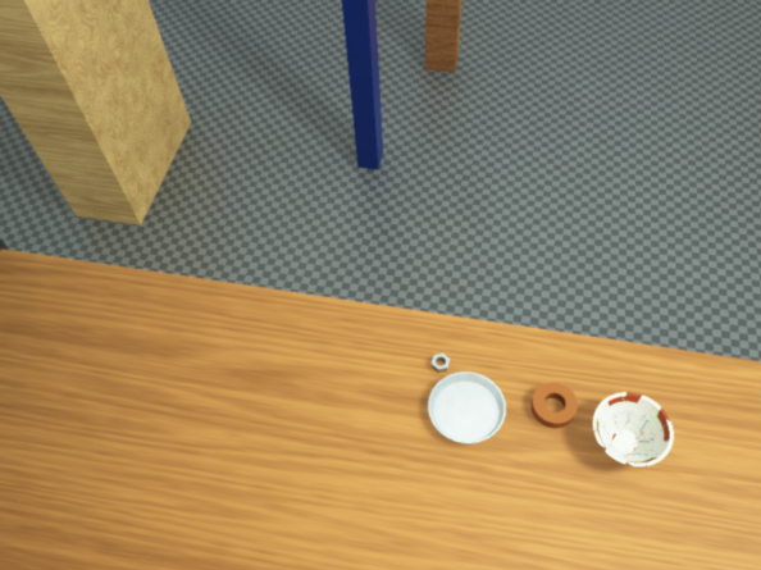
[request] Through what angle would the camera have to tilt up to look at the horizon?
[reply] 56°
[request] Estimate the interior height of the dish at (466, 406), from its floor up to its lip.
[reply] 1.5 centimetres
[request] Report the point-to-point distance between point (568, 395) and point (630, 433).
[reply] 10.6 centimetres
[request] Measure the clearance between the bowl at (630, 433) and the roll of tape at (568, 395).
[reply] 3.7 centimetres
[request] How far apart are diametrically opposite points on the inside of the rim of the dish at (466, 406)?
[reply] 11.1 centimetres
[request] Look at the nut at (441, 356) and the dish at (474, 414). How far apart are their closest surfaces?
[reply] 1.6 centimetres
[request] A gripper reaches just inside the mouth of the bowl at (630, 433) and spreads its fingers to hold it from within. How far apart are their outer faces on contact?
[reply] 10.3 centimetres
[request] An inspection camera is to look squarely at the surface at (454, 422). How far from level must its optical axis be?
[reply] 90°
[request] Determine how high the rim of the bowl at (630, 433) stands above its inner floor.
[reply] 4.8 centimetres
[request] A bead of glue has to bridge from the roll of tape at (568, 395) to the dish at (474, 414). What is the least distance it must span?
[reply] 4.1 centimetres
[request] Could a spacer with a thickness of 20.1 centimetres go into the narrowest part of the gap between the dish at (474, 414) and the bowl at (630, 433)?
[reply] No
